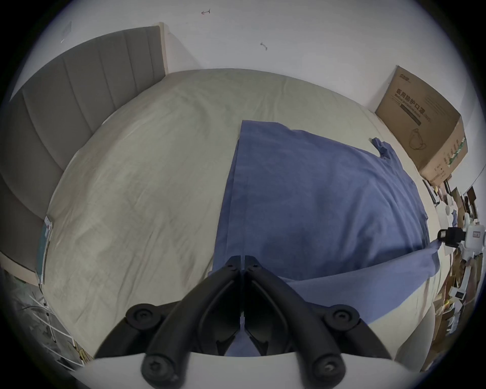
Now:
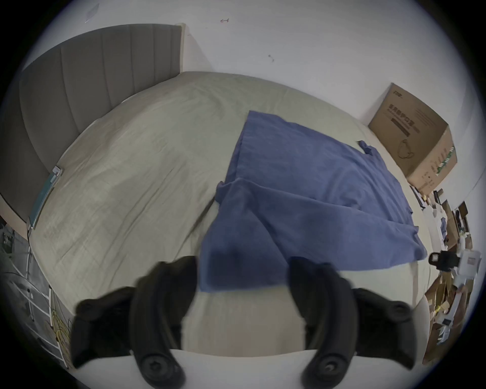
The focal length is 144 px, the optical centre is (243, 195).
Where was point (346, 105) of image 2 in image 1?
[351, 92]
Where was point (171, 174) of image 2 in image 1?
[151, 242]
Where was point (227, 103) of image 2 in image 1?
[214, 111]
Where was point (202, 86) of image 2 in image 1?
[187, 91]
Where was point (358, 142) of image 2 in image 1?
[371, 141]
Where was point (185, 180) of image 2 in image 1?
[168, 251]
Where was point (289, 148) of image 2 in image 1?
[297, 176]
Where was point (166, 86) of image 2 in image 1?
[148, 96]
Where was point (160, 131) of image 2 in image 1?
[135, 169]
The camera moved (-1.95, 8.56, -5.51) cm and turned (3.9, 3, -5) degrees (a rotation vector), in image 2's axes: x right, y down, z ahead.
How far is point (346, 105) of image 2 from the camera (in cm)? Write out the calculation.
Same point in image 1: (351, 92)
Lens distortion: too large to triangulate
Depth ≈ 74.7 cm
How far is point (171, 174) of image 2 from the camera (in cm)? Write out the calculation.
Same point in image 1: (151, 242)
Lens distortion: too large to triangulate
Depth ≈ 19.1 cm
